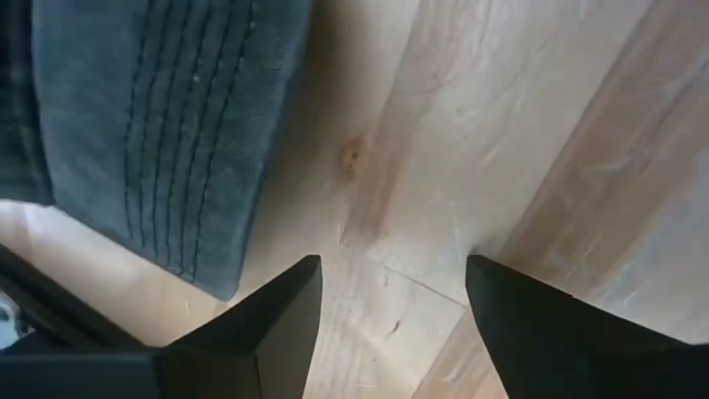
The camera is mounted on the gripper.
Input: Along the viewing direction, how far away is point <493, 263>, in centimetres? Just the number.
Output: 9.7
Input: Compared with point <514, 236>, is point <34, 344> closer to the camera? Write 1 for yes and 0 for no.
Output: 0
Input: Depth estimate for point <18, 344>, please. (Unit: centimetres) Just the number.
Output: 17.1
Input: Which has the larger depth value, point <371, 248> or point <672, 53>?
Output: point <371, 248>
Input: depth from camera for point <587, 263>
(Unit: centimetres) Just the number.
Output: 9.1
